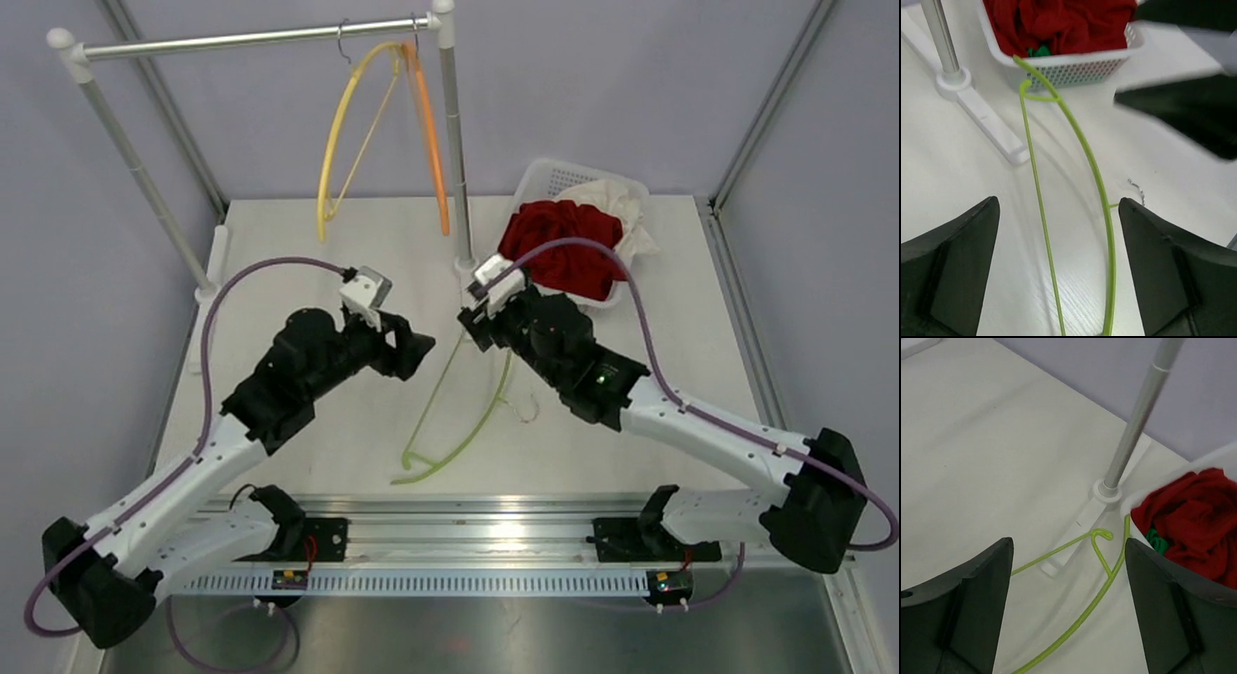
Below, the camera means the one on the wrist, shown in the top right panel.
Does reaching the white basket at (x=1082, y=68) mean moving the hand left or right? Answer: right
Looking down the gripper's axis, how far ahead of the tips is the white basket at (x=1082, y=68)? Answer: approx. 13.0 inches
